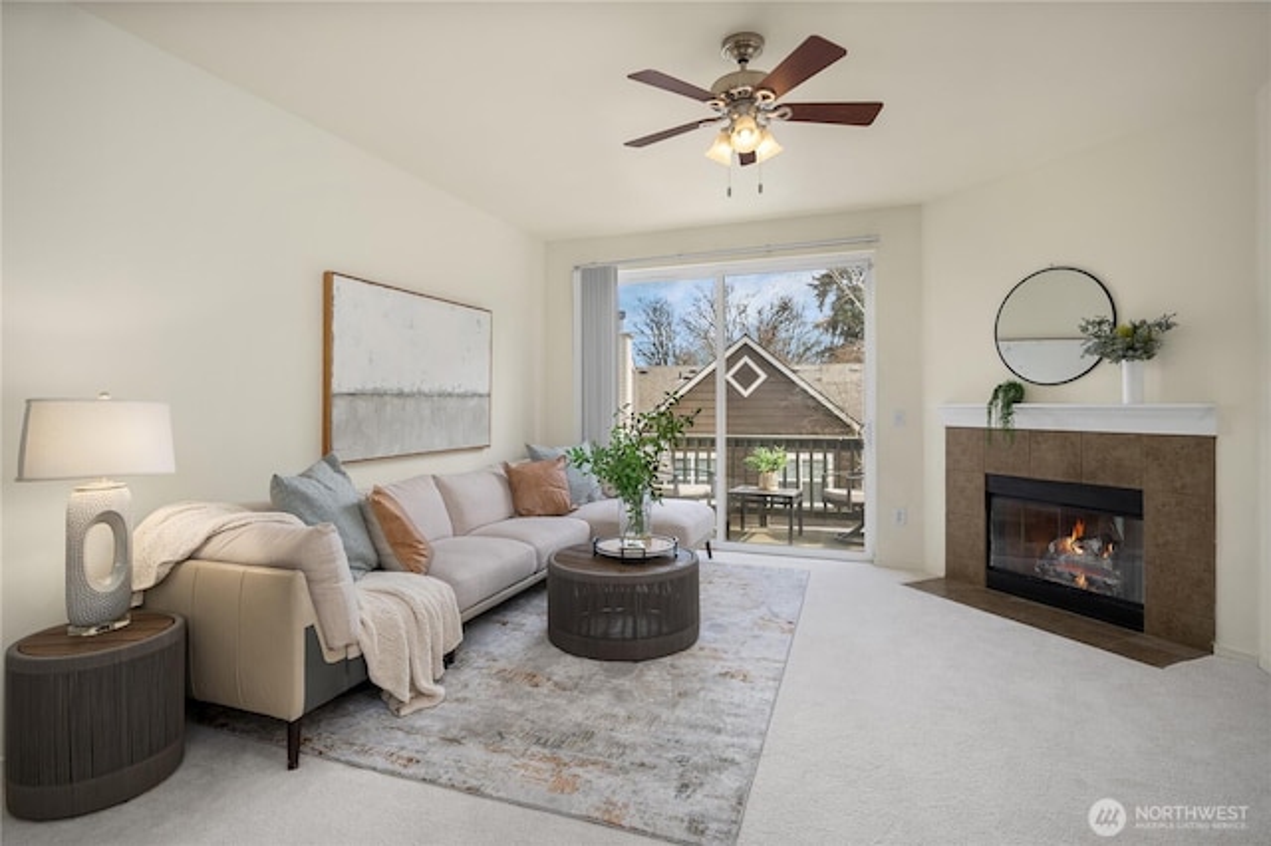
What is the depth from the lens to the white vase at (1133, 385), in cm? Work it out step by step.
Edges: (1132, 360), (1132, 404)
Real span across the line of sight ≈ 23.7 cm
Apparent span = 404 − 360 = 44 px
Focal length ≈ 630 px
Depth = focal length × real span / apparent span = 630 × 23.7 / 44 = 339.3 cm
